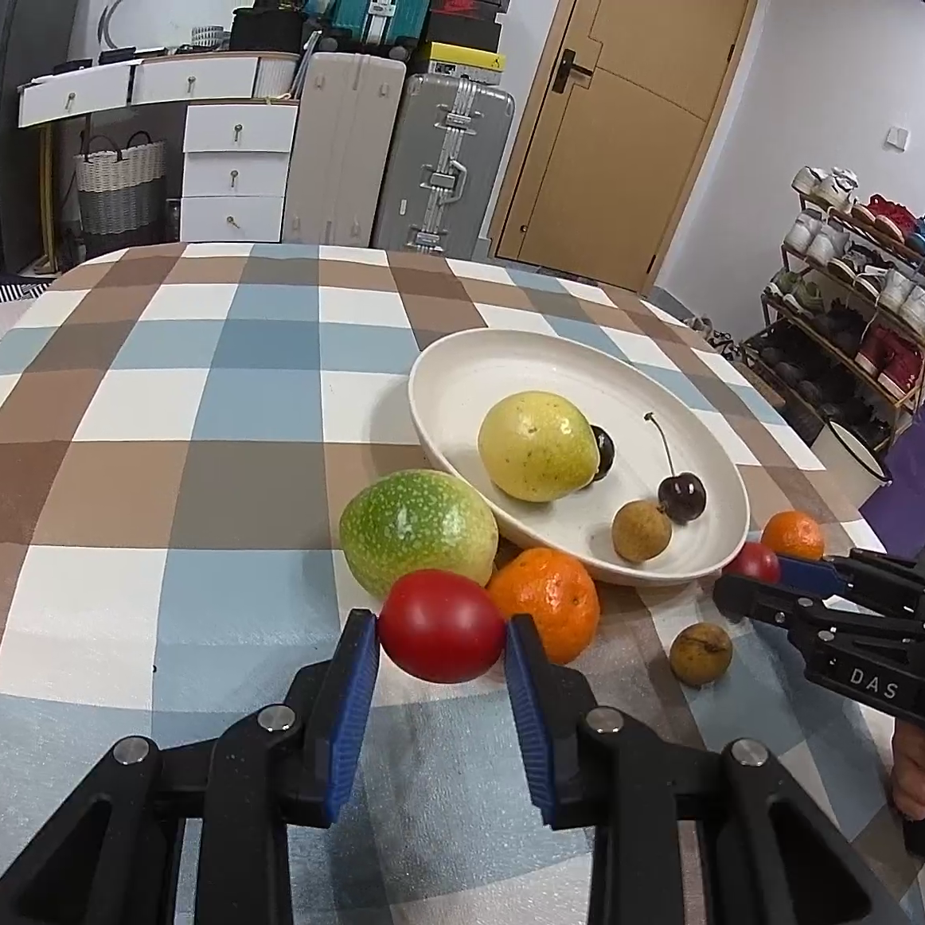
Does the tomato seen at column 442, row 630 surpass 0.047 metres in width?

No

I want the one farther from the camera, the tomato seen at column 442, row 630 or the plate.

plate

